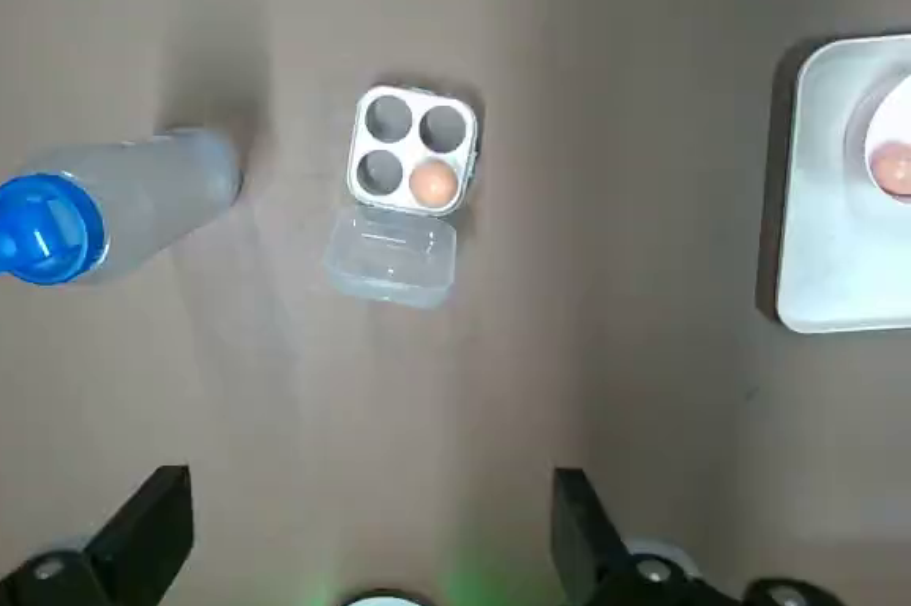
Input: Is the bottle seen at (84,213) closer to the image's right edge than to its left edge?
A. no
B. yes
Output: A. no
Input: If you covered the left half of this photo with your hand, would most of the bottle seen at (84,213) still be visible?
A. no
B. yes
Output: A. no
